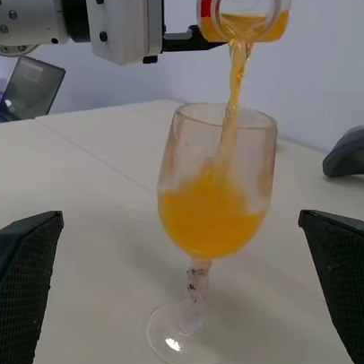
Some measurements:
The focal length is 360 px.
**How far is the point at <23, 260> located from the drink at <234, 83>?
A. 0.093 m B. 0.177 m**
B. 0.177 m

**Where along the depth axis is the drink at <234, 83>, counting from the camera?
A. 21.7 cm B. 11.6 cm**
A. 21.7 cm

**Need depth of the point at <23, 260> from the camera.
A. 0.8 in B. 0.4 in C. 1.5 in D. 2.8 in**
D. 2.8 in

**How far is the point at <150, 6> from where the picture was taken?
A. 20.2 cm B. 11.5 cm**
A. 20.2 cm

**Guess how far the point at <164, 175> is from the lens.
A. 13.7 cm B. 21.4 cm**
B. 21.4 cm

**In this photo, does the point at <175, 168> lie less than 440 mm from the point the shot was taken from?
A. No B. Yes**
B. Yes

